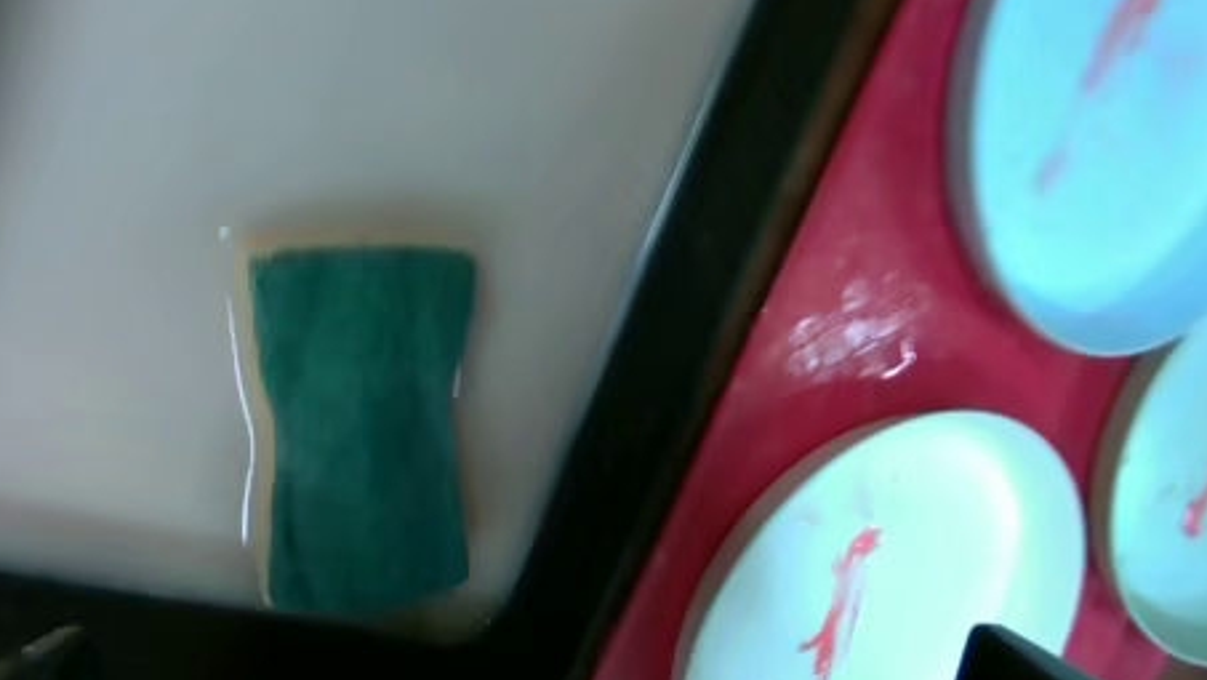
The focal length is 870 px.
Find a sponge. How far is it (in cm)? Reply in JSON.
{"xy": [363, 428], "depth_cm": 22.1}
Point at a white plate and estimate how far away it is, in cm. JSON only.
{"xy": [883, 633], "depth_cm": 33.2}
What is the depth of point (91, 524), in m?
0.21
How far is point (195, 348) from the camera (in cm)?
21.0
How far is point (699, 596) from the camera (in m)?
0.29
